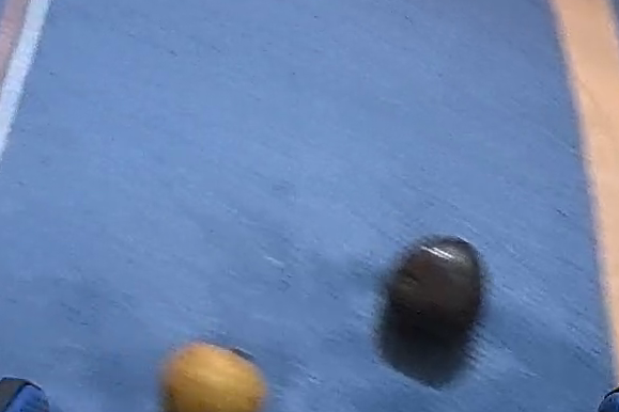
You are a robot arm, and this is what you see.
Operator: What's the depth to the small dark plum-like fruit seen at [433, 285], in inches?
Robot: 6.4
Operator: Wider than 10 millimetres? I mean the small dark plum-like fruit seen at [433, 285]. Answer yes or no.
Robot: Yes
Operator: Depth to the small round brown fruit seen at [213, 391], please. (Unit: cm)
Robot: 14.4
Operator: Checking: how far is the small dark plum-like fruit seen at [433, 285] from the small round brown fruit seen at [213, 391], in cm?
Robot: 6.0
